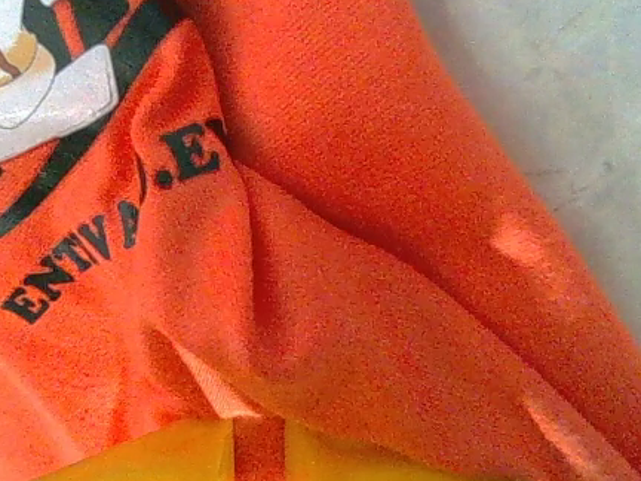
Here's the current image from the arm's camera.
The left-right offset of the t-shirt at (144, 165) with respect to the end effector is fifteen millimetres left.
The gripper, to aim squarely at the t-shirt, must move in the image up.
